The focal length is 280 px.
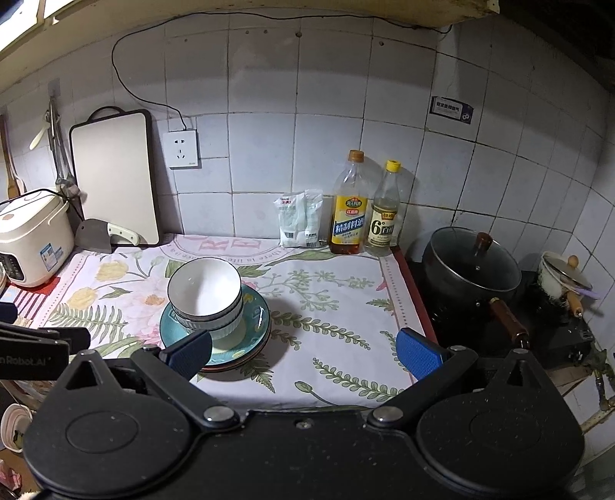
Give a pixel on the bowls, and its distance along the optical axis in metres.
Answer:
(204, 289), 0.439 metres

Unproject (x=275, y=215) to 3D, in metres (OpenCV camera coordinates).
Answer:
(-0.071, -0.132, 0.722)

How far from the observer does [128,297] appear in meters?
0.56

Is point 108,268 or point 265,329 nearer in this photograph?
point 265,329

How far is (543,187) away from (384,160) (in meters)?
0.55

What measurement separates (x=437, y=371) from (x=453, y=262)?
591 millimetres

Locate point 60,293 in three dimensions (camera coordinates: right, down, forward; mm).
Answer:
(-617, 67, 533)

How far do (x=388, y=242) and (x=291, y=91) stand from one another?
428 mm

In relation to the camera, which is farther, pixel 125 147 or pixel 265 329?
pixel 125 147

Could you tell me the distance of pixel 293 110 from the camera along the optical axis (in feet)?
1.82

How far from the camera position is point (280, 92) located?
0.53 metres

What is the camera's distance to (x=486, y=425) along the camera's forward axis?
4.6 centimetres

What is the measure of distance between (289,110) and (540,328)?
857 mm

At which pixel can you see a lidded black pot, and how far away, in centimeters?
(473, 269), 53.6 centimeters

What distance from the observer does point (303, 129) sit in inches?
22.91

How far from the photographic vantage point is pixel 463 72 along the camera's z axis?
0.46 metres

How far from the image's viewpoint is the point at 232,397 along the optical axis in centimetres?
41.0

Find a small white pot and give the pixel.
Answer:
(559, 277)

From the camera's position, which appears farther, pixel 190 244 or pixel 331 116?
pixel 190 244

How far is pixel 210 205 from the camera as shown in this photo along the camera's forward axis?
700 mm
